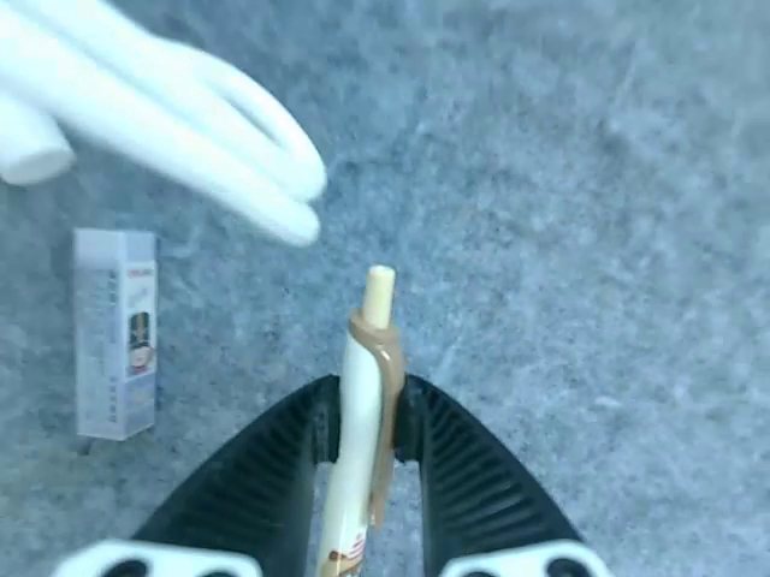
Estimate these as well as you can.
1. How long does the small box measure from end to end?
A: 2.8 centimetres
B: 6.0 centimetres
B: 6.0 centimetres
2. distance from camera to the cream pen?
A: 12.4 centimetres
B: 5.8 centimetres
A: 12.4 centimetres
3. Distance between the cream pen located at (355,456) and the small box located at (116,331) please
A: 8.0 centimetres
B: 14.2 centimetres
A: 8.0 centimetres
